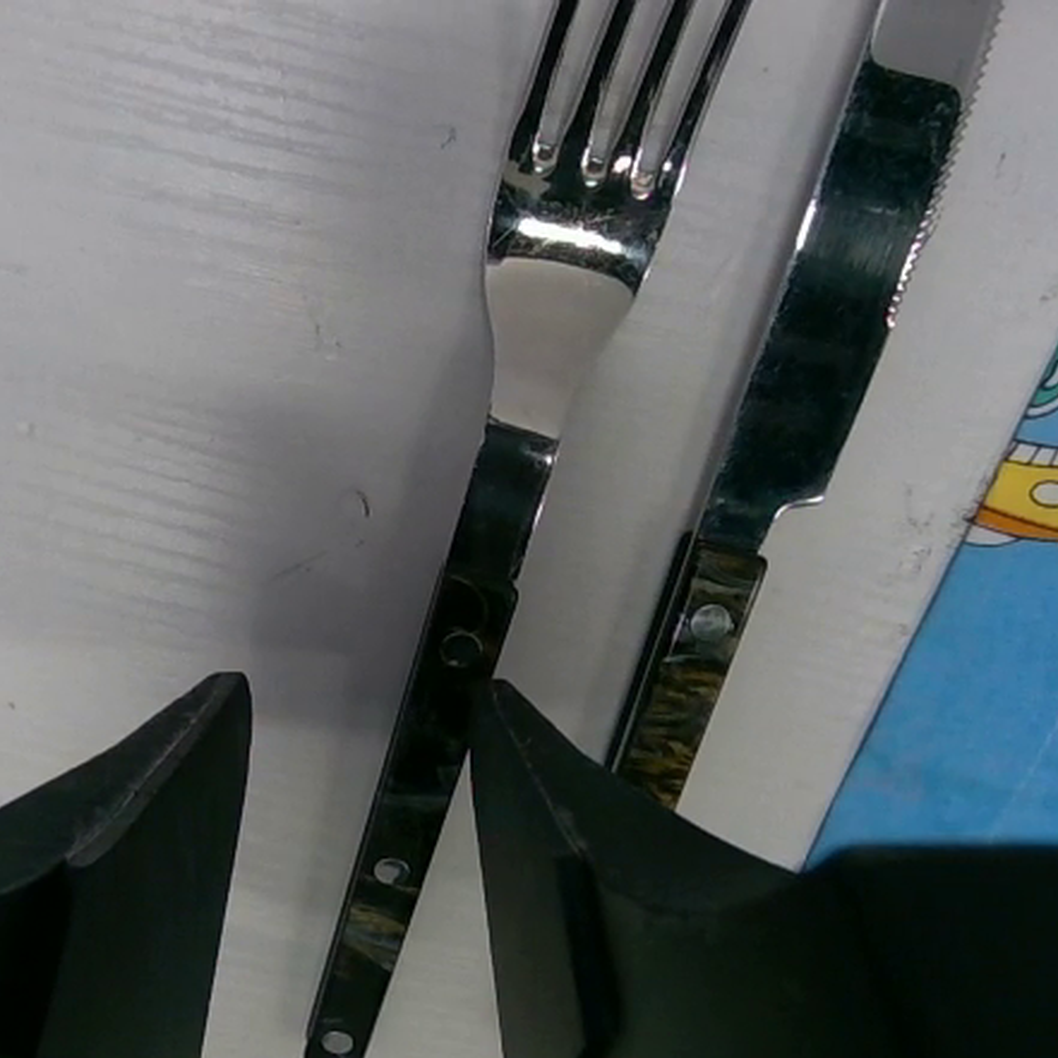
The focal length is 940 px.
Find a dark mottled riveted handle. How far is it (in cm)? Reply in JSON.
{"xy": [708, 600], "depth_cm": 14.8}
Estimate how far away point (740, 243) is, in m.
0.131
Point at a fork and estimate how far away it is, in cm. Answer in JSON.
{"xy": [581, 205], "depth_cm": 12.9}
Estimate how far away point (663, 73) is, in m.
0.122
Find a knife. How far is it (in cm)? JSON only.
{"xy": [869, 214], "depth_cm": 12.8}
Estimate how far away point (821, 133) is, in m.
0.125
